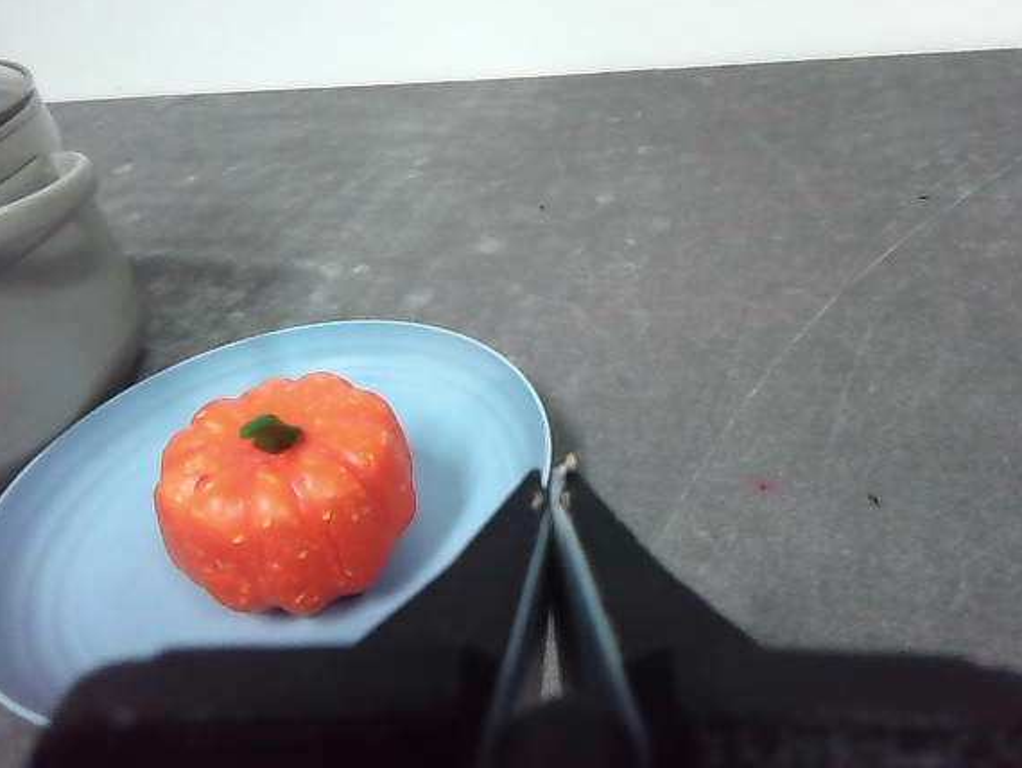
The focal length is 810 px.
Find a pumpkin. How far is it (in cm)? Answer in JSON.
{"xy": [287, 492], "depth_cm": 24.0}
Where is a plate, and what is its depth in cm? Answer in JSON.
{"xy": [74, 562], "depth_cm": 29.1}
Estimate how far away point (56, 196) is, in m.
0.28
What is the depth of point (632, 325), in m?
0.39
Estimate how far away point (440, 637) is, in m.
0.08
